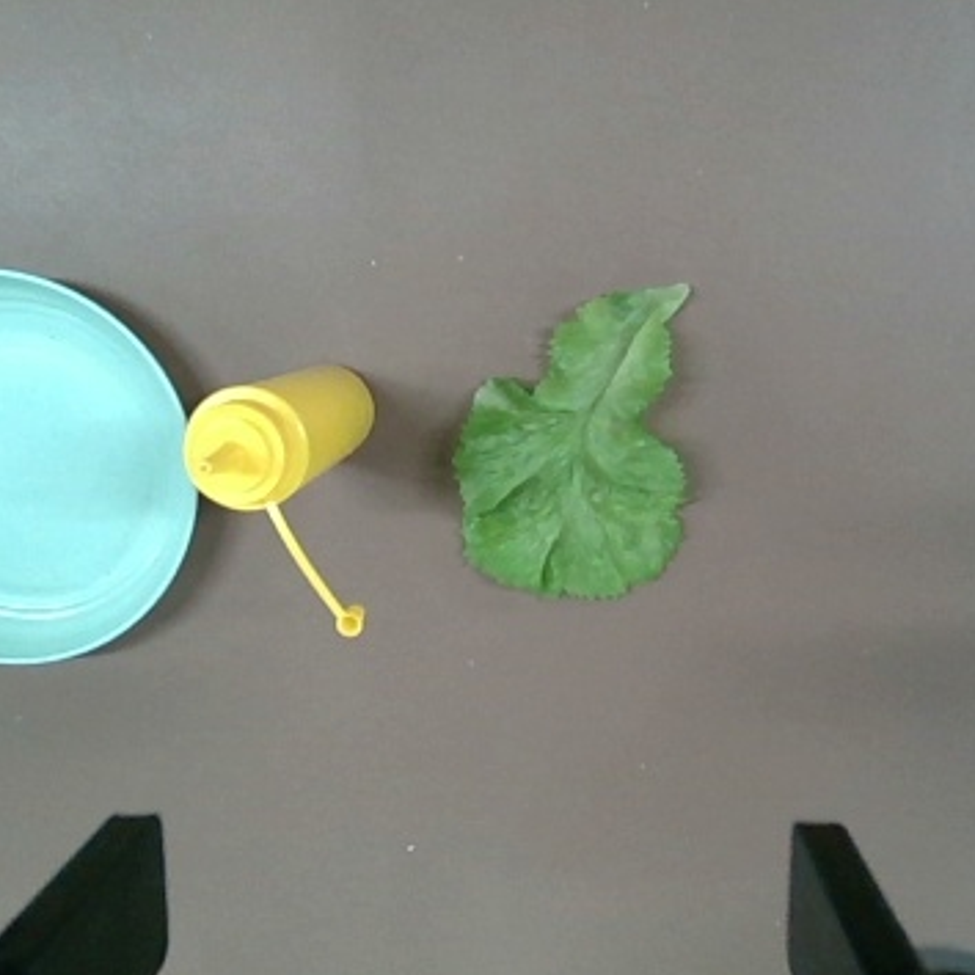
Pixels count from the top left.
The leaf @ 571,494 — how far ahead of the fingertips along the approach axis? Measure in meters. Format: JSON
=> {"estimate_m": 0.374}
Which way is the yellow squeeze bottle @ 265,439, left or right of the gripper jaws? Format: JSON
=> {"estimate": "left"}
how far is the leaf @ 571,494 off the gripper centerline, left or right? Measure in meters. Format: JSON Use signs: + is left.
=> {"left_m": -0.021}
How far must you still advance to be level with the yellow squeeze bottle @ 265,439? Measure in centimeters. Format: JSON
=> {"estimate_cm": 23.0}
